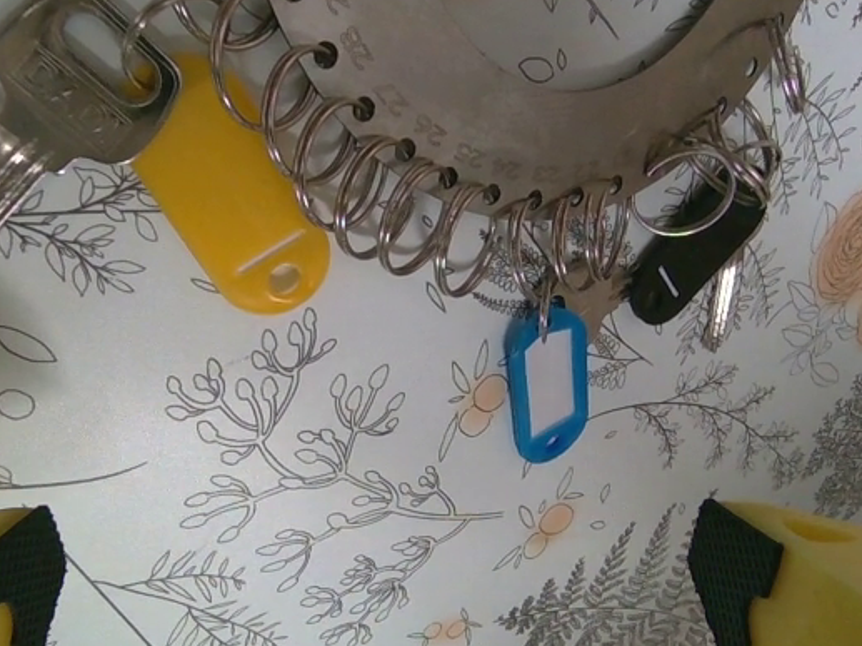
If the blue tag at (546, 383) were moved slightly rightward in the frame, would it get farther from the black tag at (694, 252) in the image? -> no
To get the black tag at (694, 252) sliding away from the blue tag at (546, 383), which side of it do I hit, left or right, camera view? -> left
Looking from the camera, on which side of the yellow tag at (234, 196) would you find the silver key at (19, 127), right or left? -> left
In a horizontally flipped copy of this photo, which side of the silver key at (19, 127) would the yellow tag at (234, 196) be on: left or right? -> left
If rows were numbered upward starting from the bottom edge, which of the silver key at (19, 127) or the black tag at (694, 252) would be in a higher-numbered row? -> the silver key
Cropping slivers off the image's upper edge, which object is lost sooner, the blue tag at (546, 383) or the black tag at (694, 252)? -> the black tag
